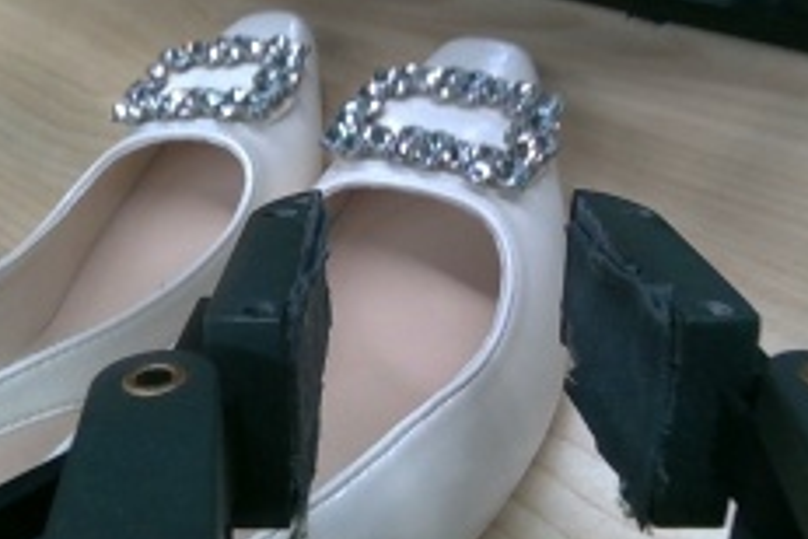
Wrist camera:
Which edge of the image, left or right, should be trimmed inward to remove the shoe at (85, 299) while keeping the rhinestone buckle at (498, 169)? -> Left
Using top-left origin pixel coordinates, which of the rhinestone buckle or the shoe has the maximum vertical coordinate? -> The shoe
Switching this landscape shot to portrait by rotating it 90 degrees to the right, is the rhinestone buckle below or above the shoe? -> Below
